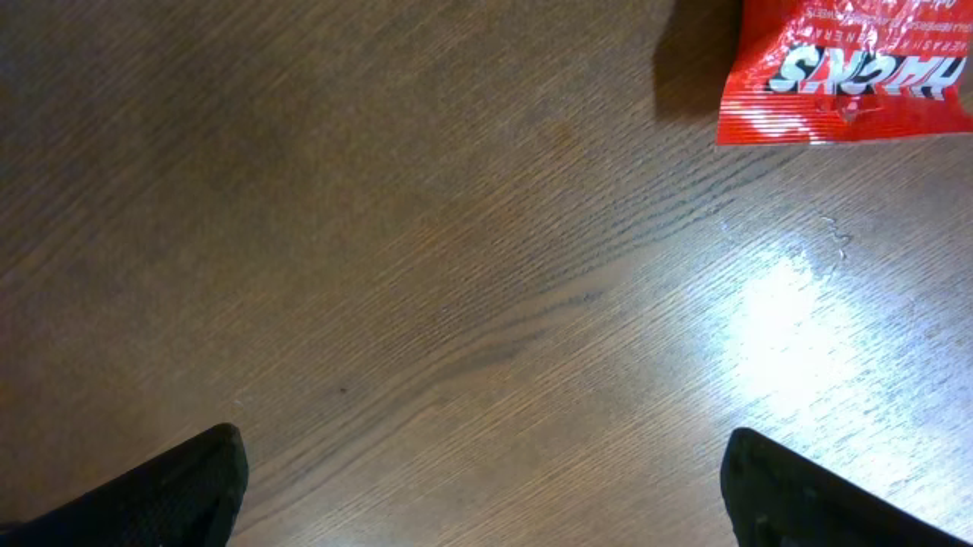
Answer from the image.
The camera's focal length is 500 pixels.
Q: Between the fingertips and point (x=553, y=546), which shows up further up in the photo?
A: The fingertips are further up in the photo.
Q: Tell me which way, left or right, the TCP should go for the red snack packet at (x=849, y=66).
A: For the red snack packet at (x=849, y=66), it's right.
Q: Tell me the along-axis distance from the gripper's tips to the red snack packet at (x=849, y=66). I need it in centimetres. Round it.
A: The red snack packet at (x=849, y=66) is 14 centimetres ahead.
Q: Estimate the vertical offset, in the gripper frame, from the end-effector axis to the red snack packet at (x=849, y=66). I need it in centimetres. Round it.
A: The up/down offset of the red snack packet at (x=849, y=66) from the tool axis, in the gripper's frame, is 6 centimetres up.
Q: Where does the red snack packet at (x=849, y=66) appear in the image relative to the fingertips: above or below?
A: The red snack packet at (x=849, y=66) appears above the fingertips in the image.
